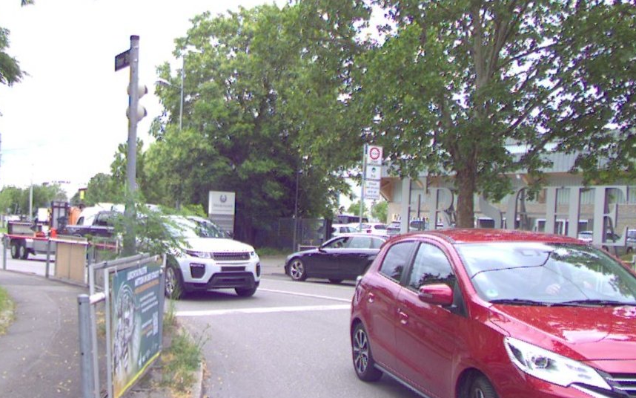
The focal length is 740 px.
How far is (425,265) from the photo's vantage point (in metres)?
6.62

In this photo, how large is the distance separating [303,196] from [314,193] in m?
6.75

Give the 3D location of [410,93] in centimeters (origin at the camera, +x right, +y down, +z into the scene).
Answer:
(266, -303, 2357)

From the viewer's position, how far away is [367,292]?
24.2ft

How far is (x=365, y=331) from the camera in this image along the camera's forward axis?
7512mm

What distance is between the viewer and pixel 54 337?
7690mm

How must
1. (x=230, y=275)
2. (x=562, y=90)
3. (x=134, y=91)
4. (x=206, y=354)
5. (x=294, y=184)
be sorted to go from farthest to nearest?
(x=294, y=184)
(x=562, y=90)
(x=230, y=275)
(x=134, y=91)
(x=206, y=354)

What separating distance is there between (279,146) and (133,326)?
34.2 metres

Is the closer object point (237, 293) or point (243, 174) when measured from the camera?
point (237, 293)

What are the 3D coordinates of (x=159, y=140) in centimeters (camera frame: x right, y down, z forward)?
(-810, -289, 3715)

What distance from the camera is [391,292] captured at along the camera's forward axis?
677cm

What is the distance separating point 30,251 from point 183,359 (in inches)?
907

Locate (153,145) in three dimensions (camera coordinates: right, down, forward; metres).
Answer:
(-8.67, -2.76, 38.34)

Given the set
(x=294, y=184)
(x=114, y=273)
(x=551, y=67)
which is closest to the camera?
(x=114, y=273)

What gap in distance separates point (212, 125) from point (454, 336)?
3184 cm

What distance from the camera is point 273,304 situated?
13.0 metres

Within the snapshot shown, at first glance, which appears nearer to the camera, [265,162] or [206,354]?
[206,354]

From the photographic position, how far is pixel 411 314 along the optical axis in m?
6.24

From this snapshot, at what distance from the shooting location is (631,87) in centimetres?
2988

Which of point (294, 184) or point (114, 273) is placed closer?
point (114, 273)

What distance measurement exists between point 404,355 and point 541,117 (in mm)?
21508

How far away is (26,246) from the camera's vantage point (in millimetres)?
27495

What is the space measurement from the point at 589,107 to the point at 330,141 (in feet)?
44.3
